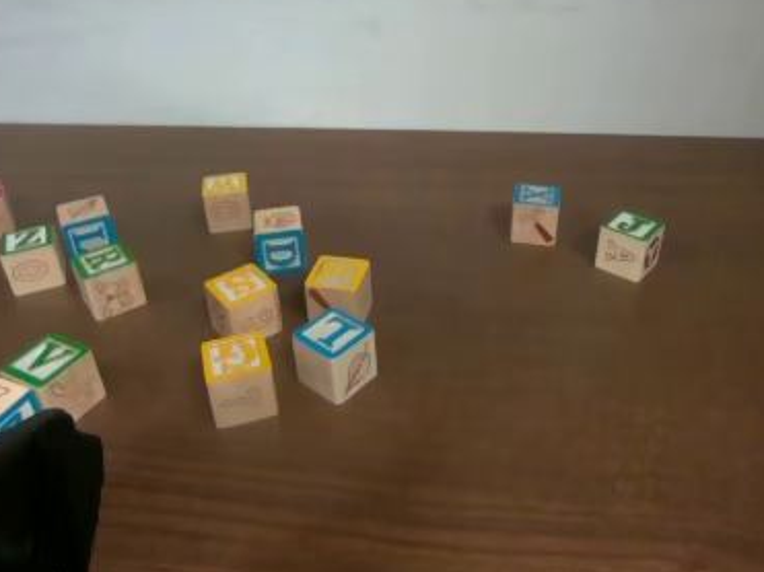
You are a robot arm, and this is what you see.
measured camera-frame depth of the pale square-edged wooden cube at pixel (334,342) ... 326 millimetres
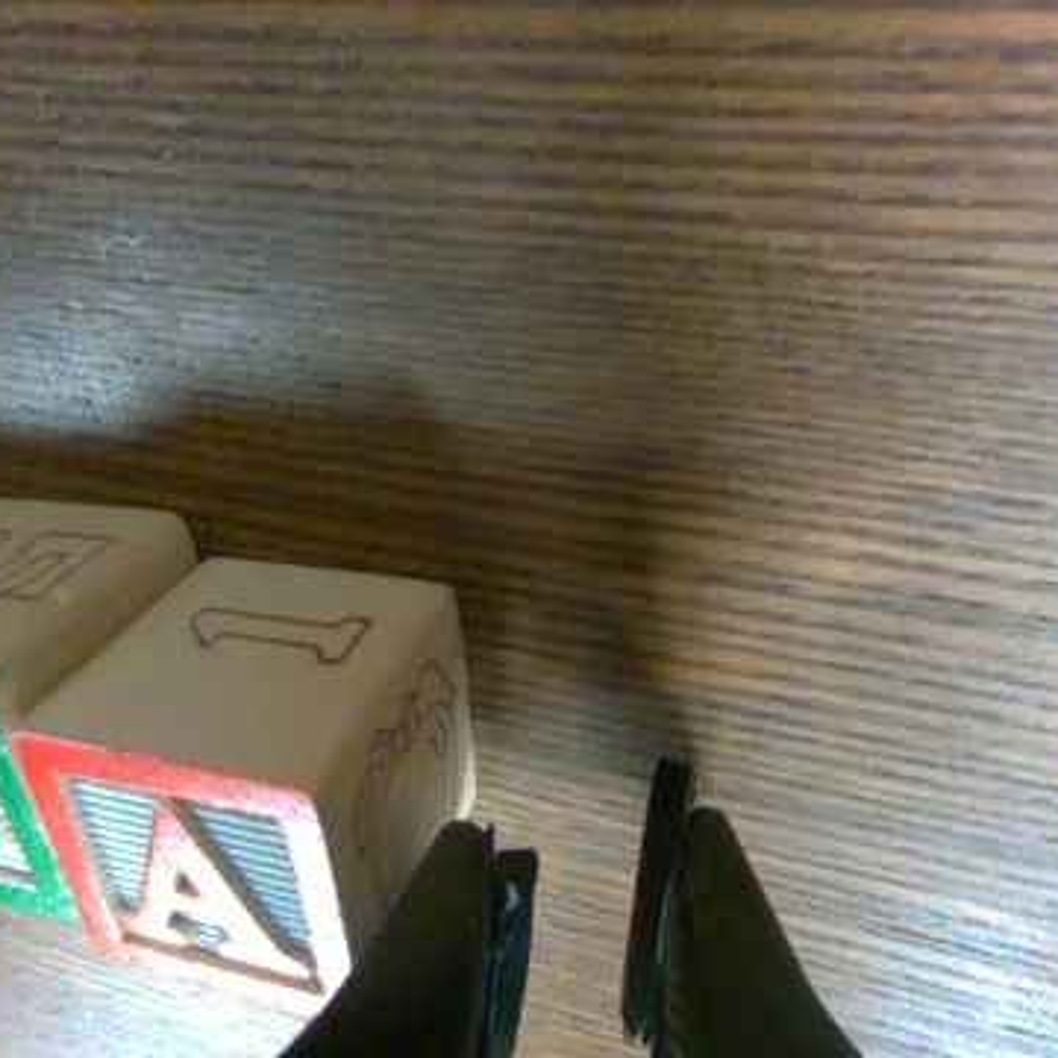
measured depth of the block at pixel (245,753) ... 78 millimetres
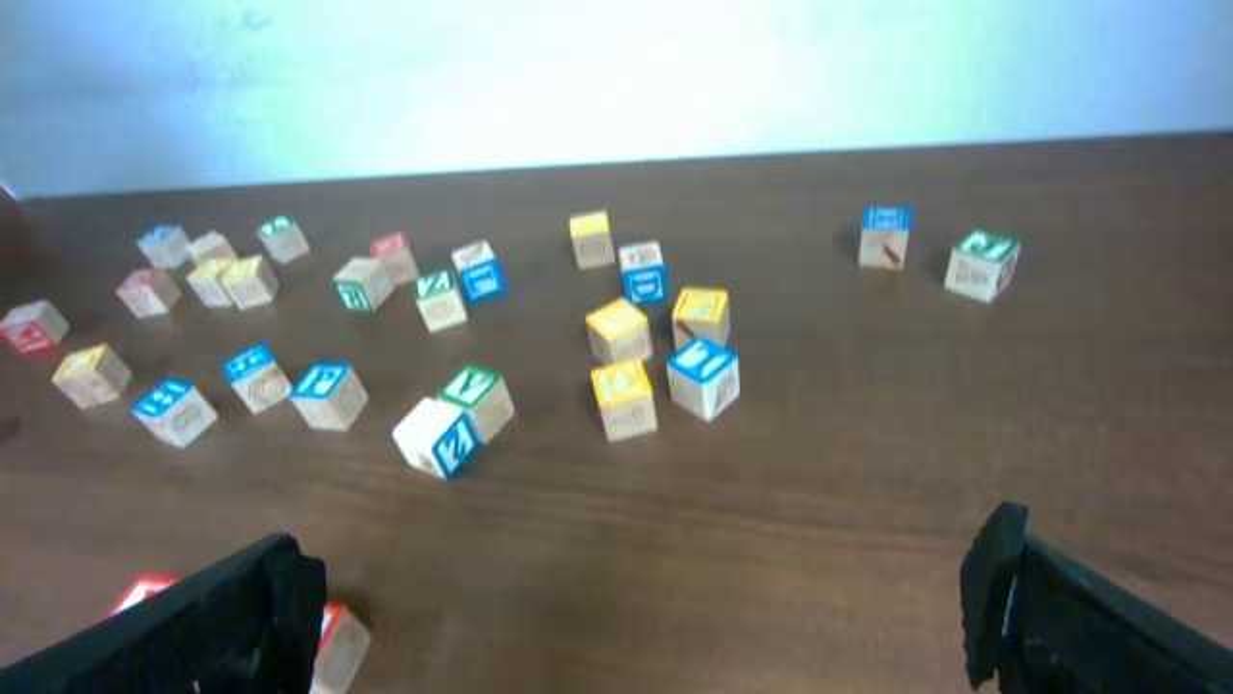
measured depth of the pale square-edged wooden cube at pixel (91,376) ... 459 millimetres
